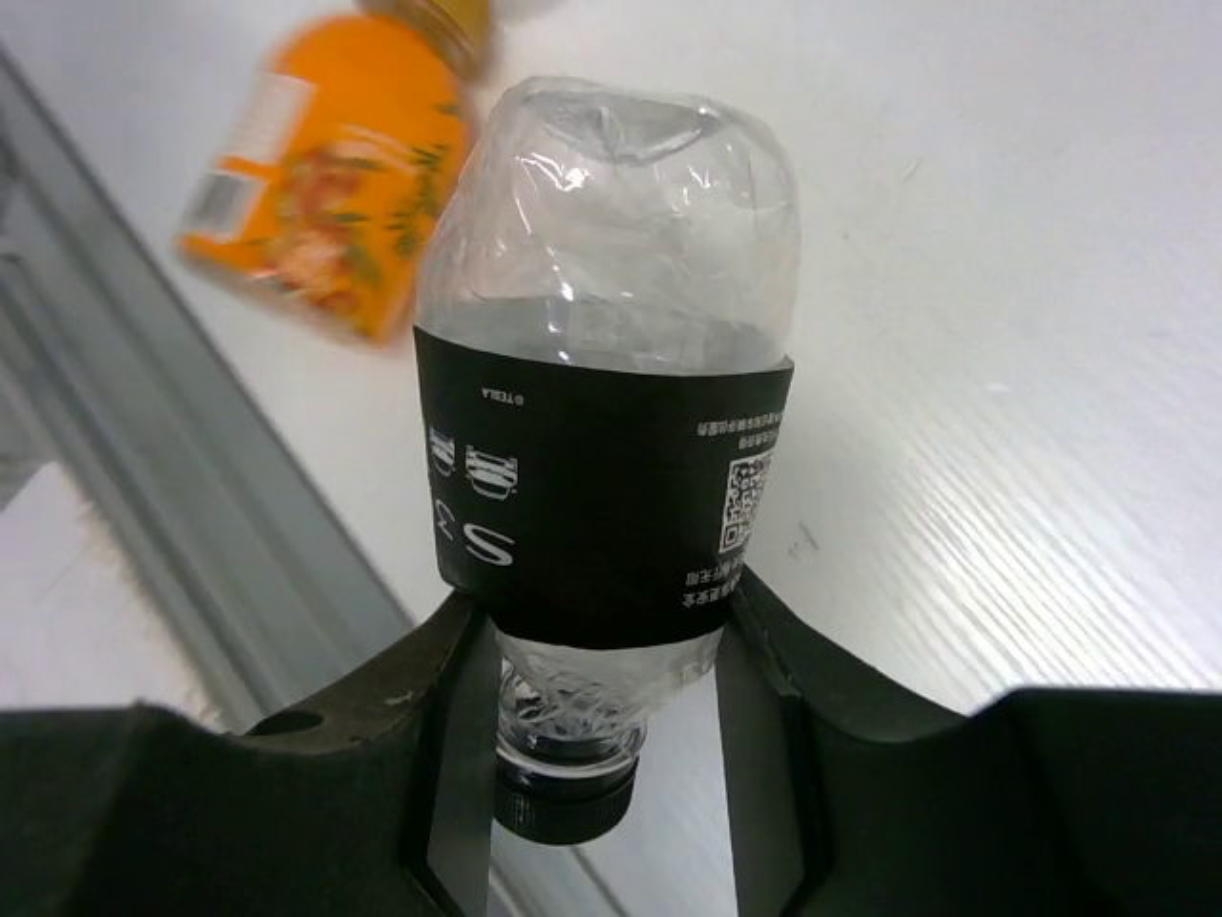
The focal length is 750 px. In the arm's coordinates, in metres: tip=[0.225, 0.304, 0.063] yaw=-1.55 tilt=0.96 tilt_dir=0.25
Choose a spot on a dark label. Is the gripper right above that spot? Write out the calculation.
Dark label: pixel (596, 495)
Where the gripper would land: (610, 581)
Gap right in the picture ≈ 0.010 m
Gap up in the picture ≈ 0.015 m
Picture right, in the arm's axes = (cos(yaw), sin(yaw)) = (cos(-1.55), sin(-1.55)) = (0.021, -1.000)
Picture up, in the arm's axes = (-sin(yaw), cos(yaw)) = (1.000, 0.021)
Move = gap right × picture right + gap up × picture up = 0.010 × (0.021, -1.000) + 0.015 × (1.000, 0.021) = (0.015, -0.010) m
New position = tip + move = (0.225, 0.304) + (0.015, -0.010) = (0.240, 0.294) m
Length of the move = √(0.015² + (-0.010)²) = 0.018 m
Lined up (within 0.02 m)? 0.018 < 0.02, so yes
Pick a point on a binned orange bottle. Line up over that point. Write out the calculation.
Binned orange bottle: pixel (319, 201)
Where the gripper would land: (610, 581)
Gap right in the picture ≈ -0.089 m
Gap up in the picture ≈ 0.099 m
Picture right, in the arm's axes = (cos(yaw), sin(yaw)) = (cos(-1.55), sin(-1.55)) = (0.021, -1.000)
Picture up, in the arm's axes = (-sin(yaw), cos(yaw)) = (1.000, 0.021)
Move = gap right × picture right + gap up × picture up = -0.089 × (0.021, -1.000) + 0.099 × (1.000, 0.021) = (0.097, 0.091) m
New position = tip + move = (0.225, 0.304) + (0.097, 0.091) = (0.322, 0.395) m
Length of the move = √(0.097² + 0.091²) = 0.133 m
Lined up before moving (within 0.02 m)? 0.133 ≥ 0.02, so no
